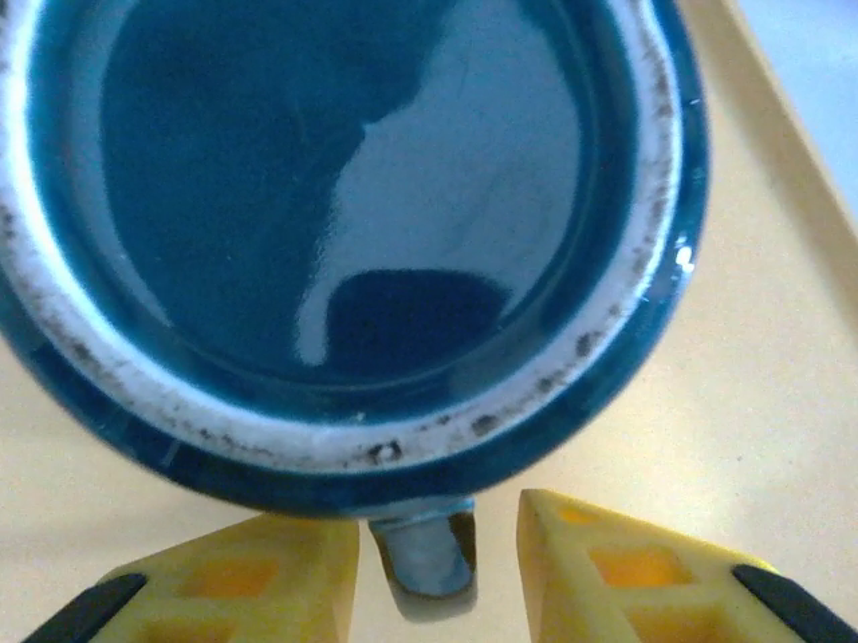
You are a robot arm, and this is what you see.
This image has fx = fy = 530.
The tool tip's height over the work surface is 42 mm.
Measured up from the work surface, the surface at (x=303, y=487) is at 85 mm.
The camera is 136 mm above the work surface.
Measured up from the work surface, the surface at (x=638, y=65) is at 80 mm.
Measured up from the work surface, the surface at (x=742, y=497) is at 0 mm.
